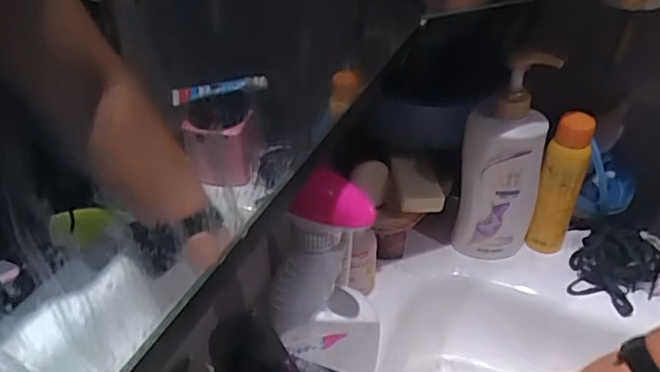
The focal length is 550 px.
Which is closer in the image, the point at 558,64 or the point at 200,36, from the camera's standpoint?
the point at 558,64

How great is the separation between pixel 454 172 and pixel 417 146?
0.053 meters

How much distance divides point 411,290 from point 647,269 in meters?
0.260

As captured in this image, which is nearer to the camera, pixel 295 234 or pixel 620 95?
pixel 295 234

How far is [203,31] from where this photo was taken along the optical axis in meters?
0.857

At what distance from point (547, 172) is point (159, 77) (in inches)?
26.36

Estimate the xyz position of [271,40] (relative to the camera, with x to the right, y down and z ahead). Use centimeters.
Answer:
(-9.2, -23.0, 87.5)

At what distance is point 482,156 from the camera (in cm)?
56.9

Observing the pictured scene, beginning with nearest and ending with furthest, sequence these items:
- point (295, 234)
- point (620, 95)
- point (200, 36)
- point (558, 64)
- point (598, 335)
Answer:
point (295, 234) < point (558, 64) < point (598, 335) < point (620, 95) < point (200, 36)

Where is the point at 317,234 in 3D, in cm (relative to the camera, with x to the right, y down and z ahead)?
(-0.9, 3.3, 37.3)

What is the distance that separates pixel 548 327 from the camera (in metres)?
0.622

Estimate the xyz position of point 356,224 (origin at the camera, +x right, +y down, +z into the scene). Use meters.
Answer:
(0.017, 0.025, 0.365)

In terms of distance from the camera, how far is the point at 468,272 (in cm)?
65.8

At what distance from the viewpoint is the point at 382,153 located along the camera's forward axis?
0.666m

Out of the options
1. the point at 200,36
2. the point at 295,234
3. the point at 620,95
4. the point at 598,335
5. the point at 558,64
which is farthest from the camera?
the point at 200,36

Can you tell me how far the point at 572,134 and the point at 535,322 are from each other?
21.5 cm

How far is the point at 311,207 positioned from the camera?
362 millimetres

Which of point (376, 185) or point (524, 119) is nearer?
point (524, 119)

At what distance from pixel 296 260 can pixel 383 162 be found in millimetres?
310

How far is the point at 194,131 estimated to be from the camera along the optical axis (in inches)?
28.76

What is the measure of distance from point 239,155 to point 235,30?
0.218 meters

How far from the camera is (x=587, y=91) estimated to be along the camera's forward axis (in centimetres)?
63.5

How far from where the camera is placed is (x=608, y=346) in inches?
23.97
